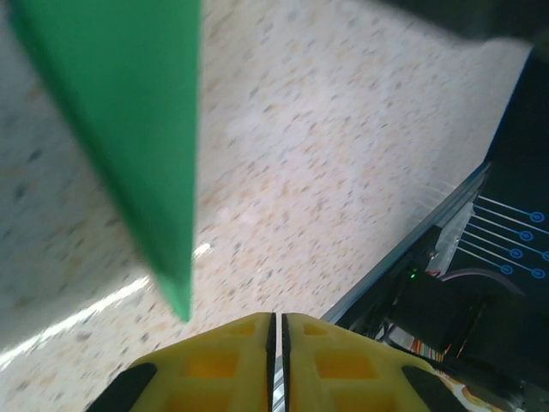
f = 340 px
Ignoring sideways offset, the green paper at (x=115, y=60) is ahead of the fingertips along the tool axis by 0.9 centimetres.
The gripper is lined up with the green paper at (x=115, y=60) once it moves 3.6 centimetres to the left and 6.8 centimetres up.
